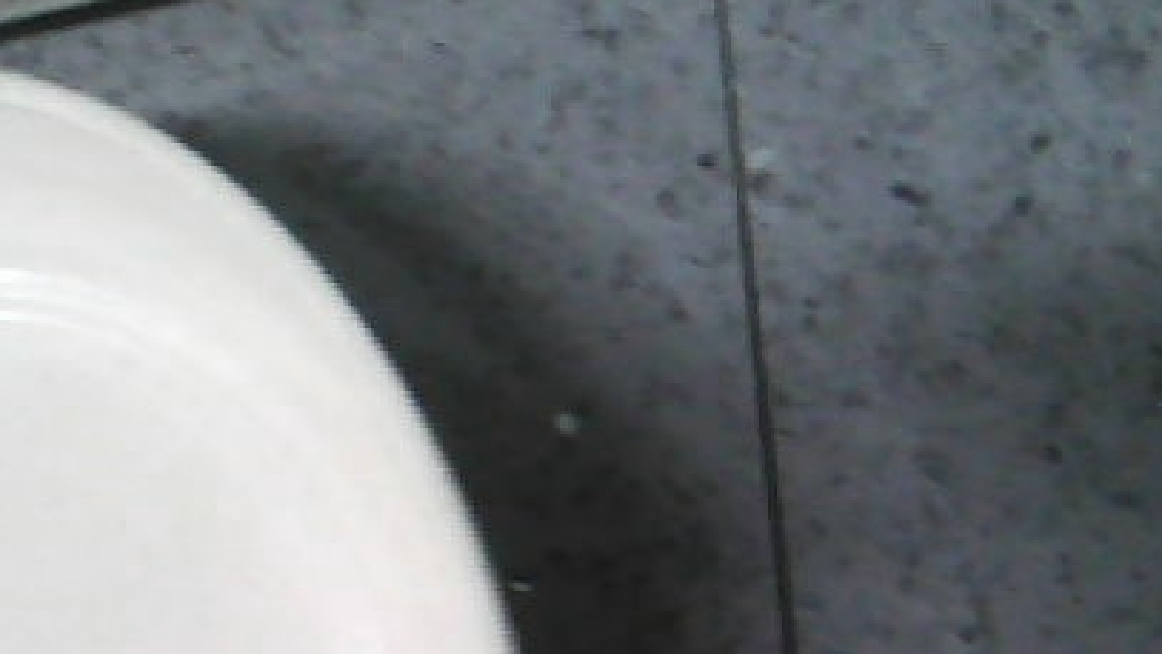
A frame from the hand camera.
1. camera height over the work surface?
15.5 cm
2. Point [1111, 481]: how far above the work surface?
0.0 cm
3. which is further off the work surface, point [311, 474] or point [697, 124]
point [311, 474]
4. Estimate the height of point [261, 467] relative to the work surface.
2.6 cm
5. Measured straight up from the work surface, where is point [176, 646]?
2.3 cm
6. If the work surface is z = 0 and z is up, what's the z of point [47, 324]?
2.5 cm
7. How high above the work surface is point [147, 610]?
2.2 cm
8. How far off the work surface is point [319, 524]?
2.7 cm
